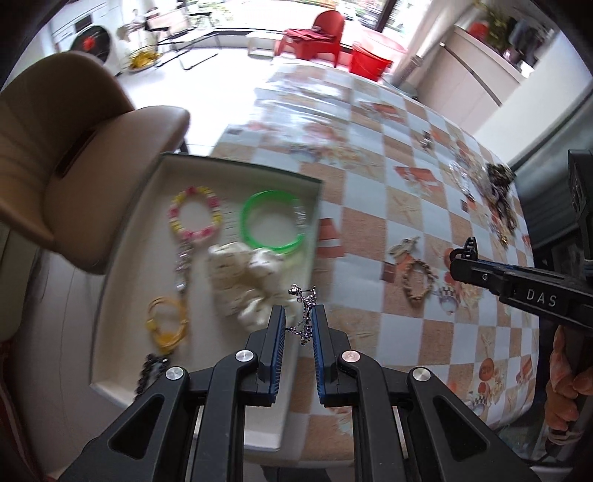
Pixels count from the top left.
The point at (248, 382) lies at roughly 0.067 meters from the camera.
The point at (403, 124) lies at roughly 0.391 meters from the camera.
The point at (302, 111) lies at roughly 0.346 meters from the camera.
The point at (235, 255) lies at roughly 0.192 meters from the camera.
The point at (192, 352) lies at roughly 0.198 meters from the camera.
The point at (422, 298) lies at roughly 0.270 meters from the camera.
